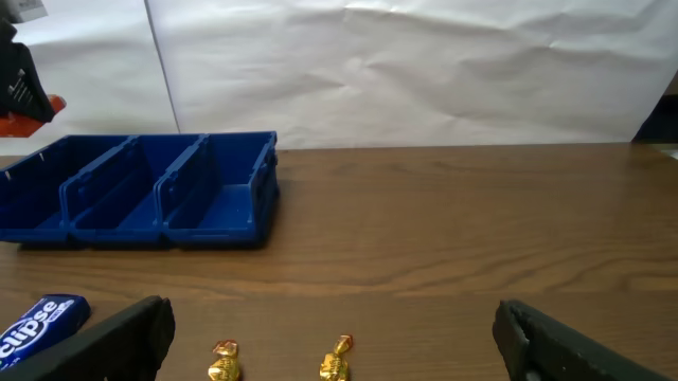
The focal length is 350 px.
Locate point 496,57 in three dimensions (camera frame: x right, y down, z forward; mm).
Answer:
(246, -211, 534)

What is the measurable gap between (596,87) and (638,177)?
0.16 m

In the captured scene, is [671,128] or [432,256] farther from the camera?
[671,128]

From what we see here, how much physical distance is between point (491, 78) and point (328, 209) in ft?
1.12

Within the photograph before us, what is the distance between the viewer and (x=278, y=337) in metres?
0.28

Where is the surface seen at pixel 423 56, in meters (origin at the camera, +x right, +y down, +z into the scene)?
(0.133, -0.212, 0.534)

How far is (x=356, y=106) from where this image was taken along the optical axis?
1.886ft

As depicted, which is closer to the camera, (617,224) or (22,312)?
(22,312)

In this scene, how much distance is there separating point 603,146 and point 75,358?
757 mm

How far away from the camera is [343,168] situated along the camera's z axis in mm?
550

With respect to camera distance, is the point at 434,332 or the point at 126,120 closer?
the point at 434,332

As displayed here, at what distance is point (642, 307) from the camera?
300 mm

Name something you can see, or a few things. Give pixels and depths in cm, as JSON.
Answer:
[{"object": "blue wrapper", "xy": [37, 322], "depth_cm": 27.4}]

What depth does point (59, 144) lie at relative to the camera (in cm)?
45.9

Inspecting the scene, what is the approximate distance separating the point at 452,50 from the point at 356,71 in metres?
0.15

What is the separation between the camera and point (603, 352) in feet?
0.22

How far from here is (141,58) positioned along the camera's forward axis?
0.54 metres

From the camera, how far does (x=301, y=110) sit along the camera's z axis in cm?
57.9
